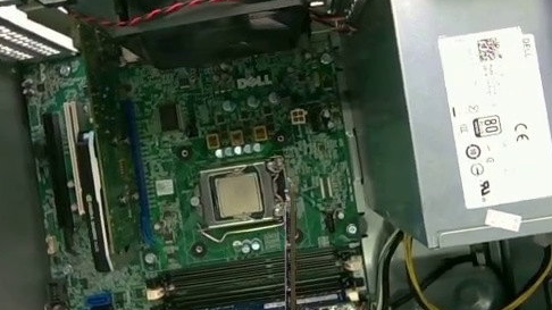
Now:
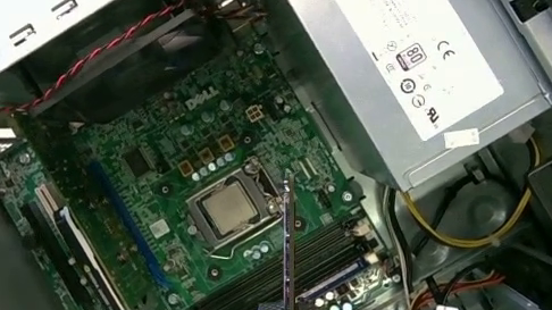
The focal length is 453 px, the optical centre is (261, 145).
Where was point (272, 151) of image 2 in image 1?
[299, 158]
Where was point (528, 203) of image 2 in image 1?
[521, 304]
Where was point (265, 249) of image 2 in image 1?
[255, 246]
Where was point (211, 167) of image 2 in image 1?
[237, 150]
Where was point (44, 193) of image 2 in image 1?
[71, 110]
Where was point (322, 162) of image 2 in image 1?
[340, 188]
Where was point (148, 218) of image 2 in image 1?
[157, 173]
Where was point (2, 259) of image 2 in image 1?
[8, 156]
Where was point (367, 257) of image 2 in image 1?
[349, 292]
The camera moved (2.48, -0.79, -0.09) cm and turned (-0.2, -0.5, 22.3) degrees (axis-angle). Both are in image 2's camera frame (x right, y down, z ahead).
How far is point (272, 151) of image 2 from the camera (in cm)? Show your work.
Match in image 1: (299, 158)
Lens distortion: small
Without the rotation = (299, 158) rotated by (0.2, 0.5, -22.3) degrees = (305, 140)
Disparity in x = 305 - 272 = 33 px
Pixels from centre = 305 - 261 = 44 px
Depth = (focal length * move right - pixels from centre * move ahead) / disparity = (453 * 2.48 - 44 * (-0.09)) / 33 = (1123.44 - (-3.96)) / 33 = 1127.4 / 33 = 34.2 cm
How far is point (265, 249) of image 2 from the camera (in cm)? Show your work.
Match in image 1: (255, 246)
Lens distortion: small
Without the rotation = (255, 246) rotated by (0.2, 0.5, -22.3) degrees = (297, 238)
Disparity in x = 297 - 265 = 32 px
Pixels from centre = 297 - 261 = 36 px
Depth = (focal length * move right - pixels from centre * move ahead) / disparity = (453 * 2.48 - 36 * (-0.09)) / 32 = (1123.44 - (-3.24)) / 32 = 1126.68 / 32 = 35.2 cm
